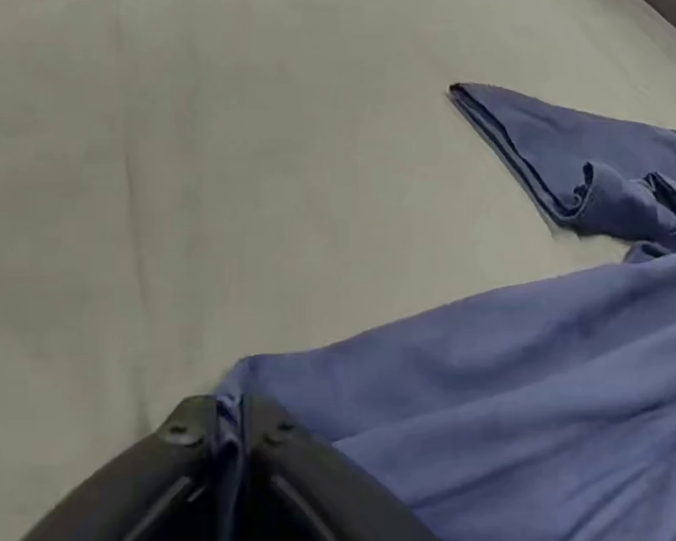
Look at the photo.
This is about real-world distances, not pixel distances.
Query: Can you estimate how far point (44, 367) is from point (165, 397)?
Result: approximately 3.7 cm
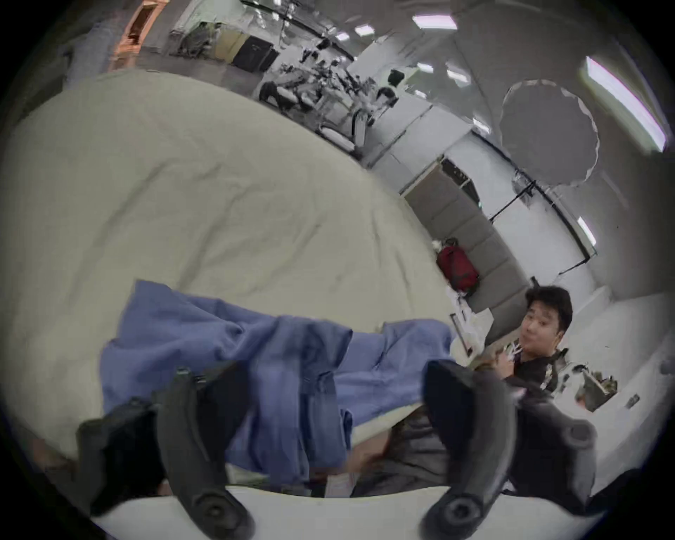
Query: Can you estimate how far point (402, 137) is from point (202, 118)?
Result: approximately 344.0 cm
